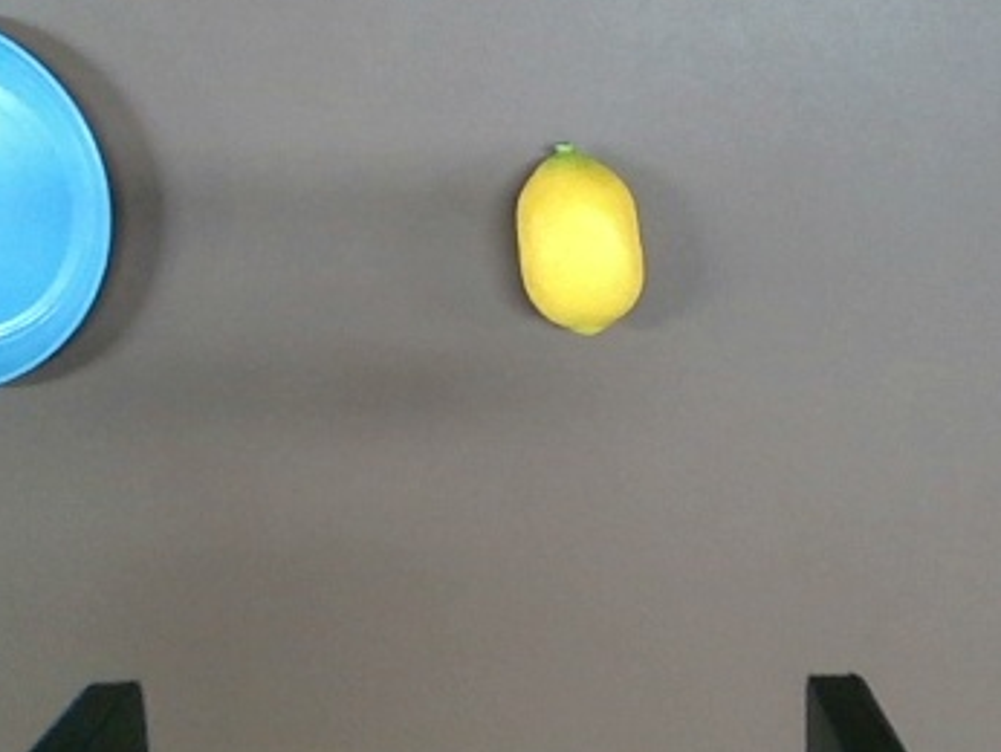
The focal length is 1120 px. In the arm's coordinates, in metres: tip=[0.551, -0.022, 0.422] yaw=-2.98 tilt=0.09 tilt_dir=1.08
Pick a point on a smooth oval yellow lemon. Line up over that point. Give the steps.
Smooth oval yellow lemon: at (577, 209)
Going straight down, the gripper lands at: (567, 266)
Gap right in the picture ≈ 0.005 m
Gap up in the picture ≈ 0.026 m
Picture right, in the arm's axes = (cos(yaw), sin(yaw)) = (cos(-2.98), sin(-2.98)) = (-0.987, -0.161)
Picture up, in the arm's axes = (-sin(yaw), cos(yaw)) = (0.161, -0.987)
Move = gap right * picture right + gap up * picture up = 0.005 * (-0.987, -0.161) + 0.026 * (0.161, -0.987) = (-0.001, -0.026) m
Target = tip + move = (0.551, -0.022) + (-0.001, -0.026) = (0.550, -0.048) m
Length of the move = sqrt((-0.001)^2 + (-0.026)^2) = 0.026 m
Lined up before the move (within 0.02 m)? 0.026 >= 0.02, so no
